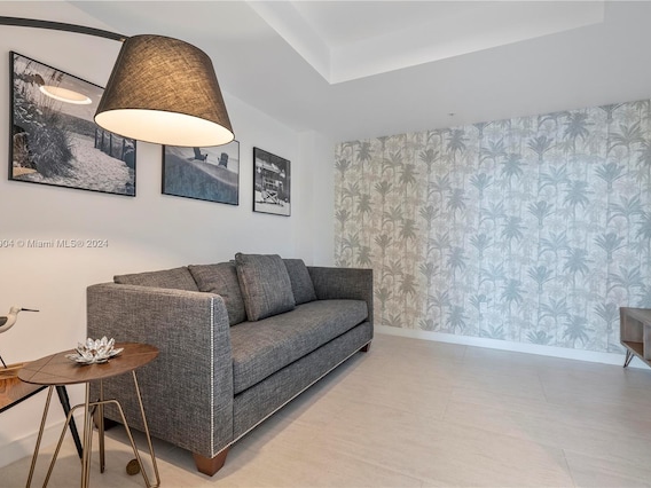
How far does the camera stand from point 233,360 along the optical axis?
152 centimetres

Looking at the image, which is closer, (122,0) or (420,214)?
(122,0)

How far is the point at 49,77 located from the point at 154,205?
82 centimetres

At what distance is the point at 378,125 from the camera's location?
137 inches

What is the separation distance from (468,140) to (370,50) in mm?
1547

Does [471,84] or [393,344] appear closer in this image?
[471,84]

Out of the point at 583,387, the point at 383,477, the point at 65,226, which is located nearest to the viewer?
the point at 383,477

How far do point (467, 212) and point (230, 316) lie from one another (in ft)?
8.35

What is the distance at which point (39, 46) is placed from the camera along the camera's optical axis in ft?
5.35

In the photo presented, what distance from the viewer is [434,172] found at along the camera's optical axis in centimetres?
358

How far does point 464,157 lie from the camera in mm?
3445

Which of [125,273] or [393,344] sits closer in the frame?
[125,273]

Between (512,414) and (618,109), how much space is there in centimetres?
274

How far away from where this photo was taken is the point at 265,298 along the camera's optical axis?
2.35m

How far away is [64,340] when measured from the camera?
1.74 m

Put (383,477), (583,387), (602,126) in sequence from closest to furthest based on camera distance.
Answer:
(383,477) → (583,387) → (602,126)

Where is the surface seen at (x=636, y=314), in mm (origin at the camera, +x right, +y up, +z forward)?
(2340, -529, 2502)

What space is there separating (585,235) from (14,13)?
4.13m

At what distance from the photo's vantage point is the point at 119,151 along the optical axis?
199 cm

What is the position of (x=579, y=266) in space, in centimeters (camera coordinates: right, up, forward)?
(228, -20, 299)

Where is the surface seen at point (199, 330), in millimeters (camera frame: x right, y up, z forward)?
(-518, -357, 1386)

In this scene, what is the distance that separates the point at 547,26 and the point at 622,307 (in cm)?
227

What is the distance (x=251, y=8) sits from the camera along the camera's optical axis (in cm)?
176
